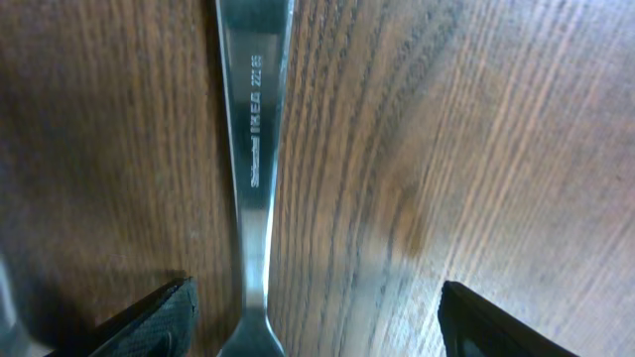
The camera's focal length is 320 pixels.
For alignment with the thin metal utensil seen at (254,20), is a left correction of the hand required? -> yes
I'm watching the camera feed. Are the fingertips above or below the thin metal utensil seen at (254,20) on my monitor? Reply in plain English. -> In the shot, the fingertips are below the thin metal utensil seen at (254,20).
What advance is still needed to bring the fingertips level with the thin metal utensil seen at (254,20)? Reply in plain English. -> In the gripper's forward direction, the gap from the tips to the thin metal utensil seen at (254,20) measures 5 millimeters.
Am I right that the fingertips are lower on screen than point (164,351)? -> No.
